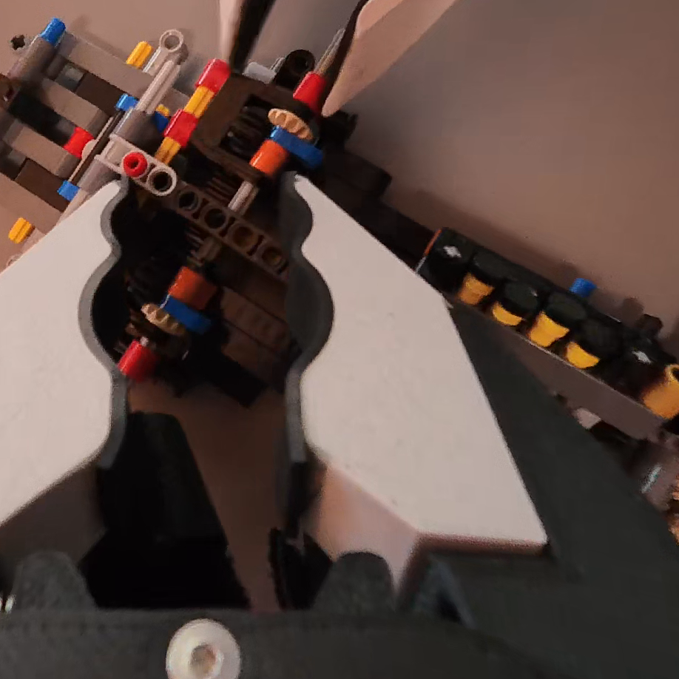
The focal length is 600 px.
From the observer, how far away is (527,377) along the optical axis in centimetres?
9.0

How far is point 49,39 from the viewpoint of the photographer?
0.150m

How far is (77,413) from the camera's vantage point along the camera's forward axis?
0.072 metres

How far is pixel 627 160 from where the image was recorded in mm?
174

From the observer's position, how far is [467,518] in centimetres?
7.2

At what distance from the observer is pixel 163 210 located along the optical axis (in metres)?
0.139

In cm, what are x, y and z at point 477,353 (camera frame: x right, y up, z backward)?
(1.8, -0.1, -9.2)

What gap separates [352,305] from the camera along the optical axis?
0.317ft

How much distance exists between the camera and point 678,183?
174 mm

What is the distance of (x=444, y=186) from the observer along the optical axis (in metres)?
0.171
